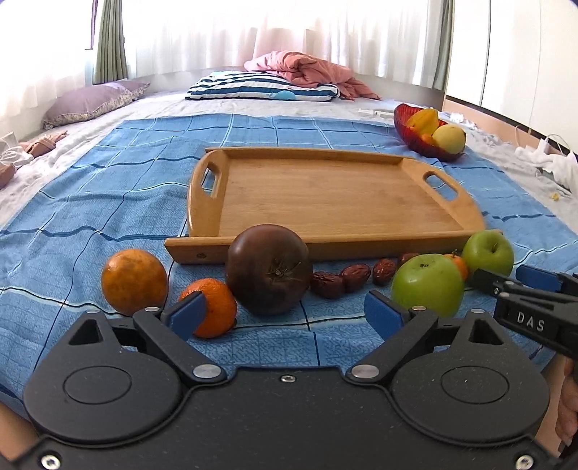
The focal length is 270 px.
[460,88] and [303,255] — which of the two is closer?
[303,255]

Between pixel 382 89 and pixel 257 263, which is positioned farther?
pixel 382 89

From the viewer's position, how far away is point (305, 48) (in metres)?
1.461

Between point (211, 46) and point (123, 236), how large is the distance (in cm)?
163.5

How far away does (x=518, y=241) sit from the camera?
287 mm

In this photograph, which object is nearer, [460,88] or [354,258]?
[354,258]

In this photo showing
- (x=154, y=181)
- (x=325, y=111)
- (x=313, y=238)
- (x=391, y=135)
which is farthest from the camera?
(x=325, y=111)

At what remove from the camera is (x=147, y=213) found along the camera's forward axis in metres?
0.287

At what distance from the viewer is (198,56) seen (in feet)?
4.578

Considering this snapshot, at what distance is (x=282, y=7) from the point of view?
1.278 meters

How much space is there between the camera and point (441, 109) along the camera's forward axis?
1.694 meters

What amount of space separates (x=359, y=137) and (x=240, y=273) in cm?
54.9

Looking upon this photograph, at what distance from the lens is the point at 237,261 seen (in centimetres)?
17.7

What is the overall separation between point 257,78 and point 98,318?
127.7 cm

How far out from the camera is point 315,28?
1.397 meters

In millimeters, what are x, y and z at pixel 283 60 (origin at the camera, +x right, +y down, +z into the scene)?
(-25, -772, 1080)

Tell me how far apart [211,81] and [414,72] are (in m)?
1.423

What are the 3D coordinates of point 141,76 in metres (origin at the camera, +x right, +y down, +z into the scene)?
(-0.969, -0.996, 1.386)

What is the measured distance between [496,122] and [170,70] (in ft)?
6.516

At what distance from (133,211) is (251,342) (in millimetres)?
231

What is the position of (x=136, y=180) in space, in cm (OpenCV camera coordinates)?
(-23.3, -7.1, 36.3)

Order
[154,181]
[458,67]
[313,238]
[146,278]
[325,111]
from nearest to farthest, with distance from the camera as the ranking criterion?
[146,278] → [313,238] → [154,181] → [325,111] → [458,67]

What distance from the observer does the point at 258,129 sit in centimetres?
60.1
